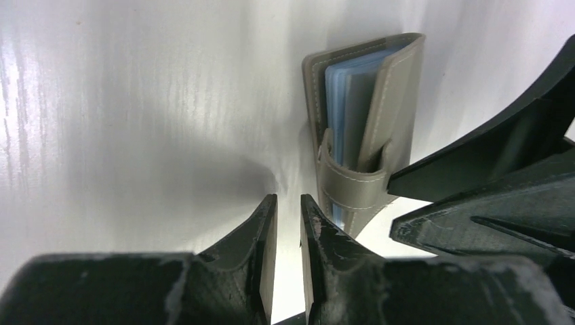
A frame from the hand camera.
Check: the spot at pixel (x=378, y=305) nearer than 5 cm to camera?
Yes.
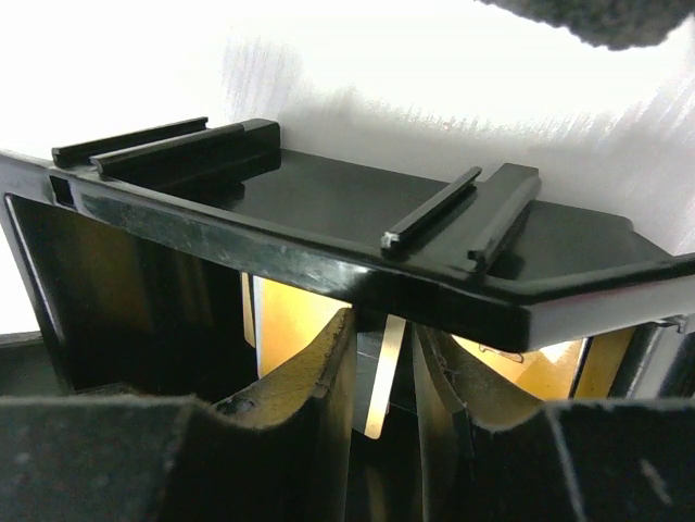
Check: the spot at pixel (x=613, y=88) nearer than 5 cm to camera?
No.
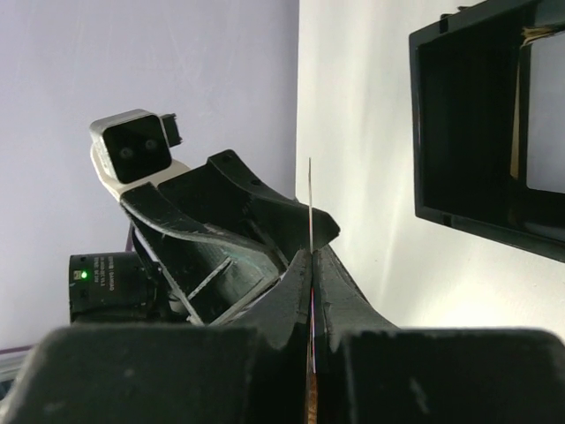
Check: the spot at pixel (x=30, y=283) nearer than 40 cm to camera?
No.
